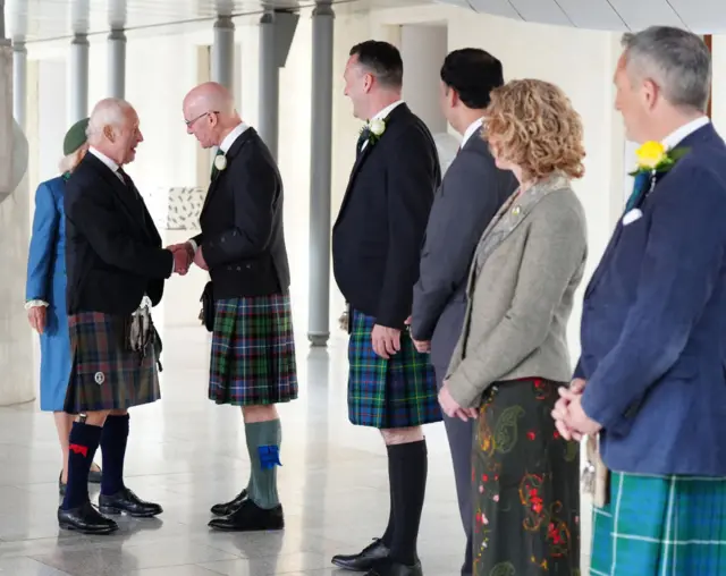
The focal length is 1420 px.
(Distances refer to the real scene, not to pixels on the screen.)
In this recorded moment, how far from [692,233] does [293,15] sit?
11.2 metres

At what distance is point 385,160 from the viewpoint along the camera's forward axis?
4.46m

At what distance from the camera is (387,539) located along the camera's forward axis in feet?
15.4

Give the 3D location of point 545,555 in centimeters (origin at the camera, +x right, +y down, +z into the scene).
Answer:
(43, 63, 337)

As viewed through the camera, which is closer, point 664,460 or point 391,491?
point 664,460

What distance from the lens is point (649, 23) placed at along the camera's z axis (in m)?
7.53

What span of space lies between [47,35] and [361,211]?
1268cm

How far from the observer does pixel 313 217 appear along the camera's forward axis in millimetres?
13094

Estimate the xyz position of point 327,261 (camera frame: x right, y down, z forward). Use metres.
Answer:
(-0.33, -0.25, 13.18)

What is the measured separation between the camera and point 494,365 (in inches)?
131

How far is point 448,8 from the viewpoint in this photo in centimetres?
1327

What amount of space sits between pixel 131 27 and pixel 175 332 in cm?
347

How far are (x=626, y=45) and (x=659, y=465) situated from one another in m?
0.82

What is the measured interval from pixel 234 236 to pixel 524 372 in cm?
196

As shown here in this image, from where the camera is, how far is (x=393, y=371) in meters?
4.49

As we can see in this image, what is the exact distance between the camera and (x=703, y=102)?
2758 millimetres

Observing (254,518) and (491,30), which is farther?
(491,30)

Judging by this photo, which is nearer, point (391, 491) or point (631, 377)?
point (631, 377)

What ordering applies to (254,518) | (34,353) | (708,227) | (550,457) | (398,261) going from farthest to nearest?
(34,353)
(254,518)
(398,261)
(550,457)
(708,227)

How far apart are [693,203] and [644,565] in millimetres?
693

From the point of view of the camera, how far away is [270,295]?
17.1 ft

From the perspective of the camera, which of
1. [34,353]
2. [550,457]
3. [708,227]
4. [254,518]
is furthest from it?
[34,353]

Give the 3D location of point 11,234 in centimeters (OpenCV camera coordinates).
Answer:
(-218, -33, 883)
